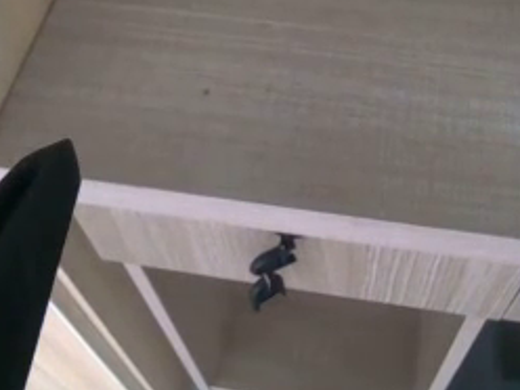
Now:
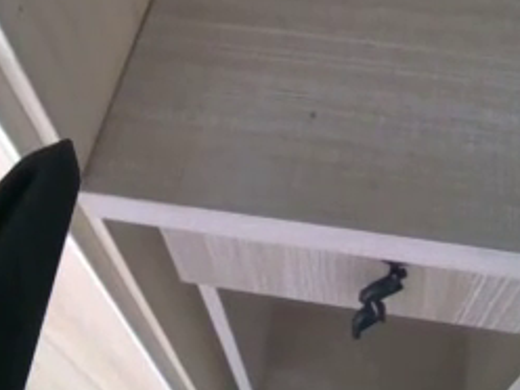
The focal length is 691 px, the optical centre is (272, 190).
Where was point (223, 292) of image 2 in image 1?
[148, 271]
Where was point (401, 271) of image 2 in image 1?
[290, 242]
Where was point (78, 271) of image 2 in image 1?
out of view
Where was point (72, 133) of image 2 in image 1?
out of view
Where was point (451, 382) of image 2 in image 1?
[403, 368]
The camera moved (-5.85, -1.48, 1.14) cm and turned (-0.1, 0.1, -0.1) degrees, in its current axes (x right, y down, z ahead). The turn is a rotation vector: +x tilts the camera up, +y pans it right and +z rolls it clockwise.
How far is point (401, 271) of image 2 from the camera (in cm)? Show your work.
Same point in image 1: (290, 242)
Lens distortion: small
Without the rotation = (290, 242) rotated by (0.1, -0.1, 0.1) degrees = (289, 241)
Disparity in x = 289 - 401 = -112 px
Pixels from centre = 289 - 272 = 17 px
Depth = (focal length · move right - pixels from centre · move ahead) / disparity = (691 · (-5.85) - 17 · 1.14) / (-112) = (-4042.35 - 19.38) / (-112) = -4061.73 / (-112) = 36.3 cm
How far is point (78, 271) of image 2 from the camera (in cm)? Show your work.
Same point in image 1: out of view, so can't triangulate
Depth ≈ 40.6 cm
